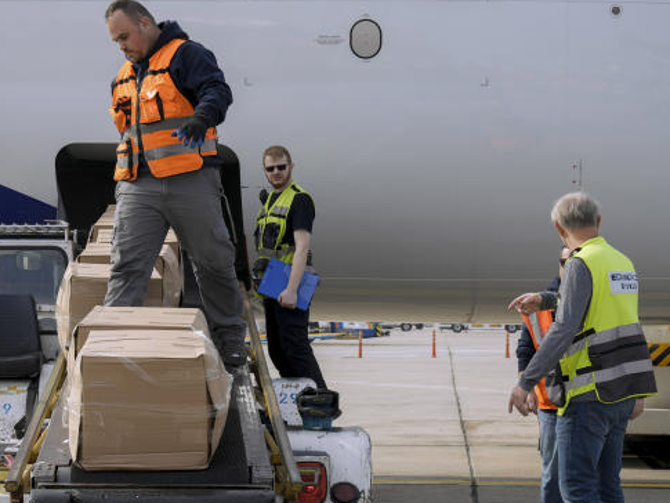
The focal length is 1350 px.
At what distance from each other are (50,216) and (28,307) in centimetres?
111

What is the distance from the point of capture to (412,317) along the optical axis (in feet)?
34.4

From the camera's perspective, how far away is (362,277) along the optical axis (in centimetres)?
950

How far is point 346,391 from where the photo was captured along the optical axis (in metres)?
21.8

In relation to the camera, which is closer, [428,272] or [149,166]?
[149,166]

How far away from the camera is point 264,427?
6.11 meters

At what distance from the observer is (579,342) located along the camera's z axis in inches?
245

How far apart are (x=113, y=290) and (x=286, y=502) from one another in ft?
4.62

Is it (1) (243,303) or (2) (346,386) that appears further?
(2) (346,386)

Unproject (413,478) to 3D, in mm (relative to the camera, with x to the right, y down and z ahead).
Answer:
(623, 1810, 10830)

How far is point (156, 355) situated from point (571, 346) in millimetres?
2042

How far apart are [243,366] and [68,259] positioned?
8.03 feet

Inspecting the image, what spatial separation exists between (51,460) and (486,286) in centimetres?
469

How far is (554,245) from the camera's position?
9.24 meters

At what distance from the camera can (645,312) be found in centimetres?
993

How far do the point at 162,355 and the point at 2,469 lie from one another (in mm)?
1525

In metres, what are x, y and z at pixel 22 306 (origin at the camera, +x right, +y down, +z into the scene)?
(-1.90, 0.33, 8.09)

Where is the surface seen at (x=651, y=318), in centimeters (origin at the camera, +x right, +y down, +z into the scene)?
(231, 49, 1008)

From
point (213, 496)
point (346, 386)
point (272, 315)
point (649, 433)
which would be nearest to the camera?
point (213, 496)

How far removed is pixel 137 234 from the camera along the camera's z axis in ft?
20.5

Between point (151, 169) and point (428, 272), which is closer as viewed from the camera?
point (151, 169)

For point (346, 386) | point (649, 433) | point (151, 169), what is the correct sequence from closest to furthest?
point (151, 169)
point (649, 433)
point (346, 386)

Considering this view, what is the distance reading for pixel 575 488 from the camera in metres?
6.13
